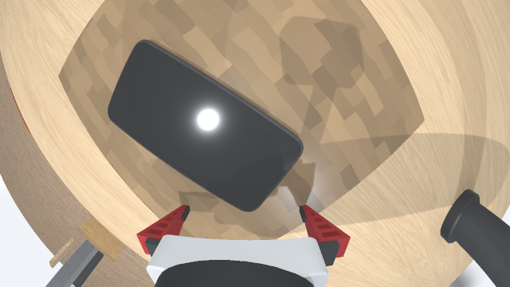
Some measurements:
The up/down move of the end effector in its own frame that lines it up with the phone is 7 cm up.
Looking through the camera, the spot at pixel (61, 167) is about 14 cm away.
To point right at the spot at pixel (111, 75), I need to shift 11 cm left and 11 cm up.
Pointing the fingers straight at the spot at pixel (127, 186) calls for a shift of 11 cm left and 1 cm up.
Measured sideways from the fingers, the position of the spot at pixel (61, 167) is 23 cm left.
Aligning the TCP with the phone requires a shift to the left.
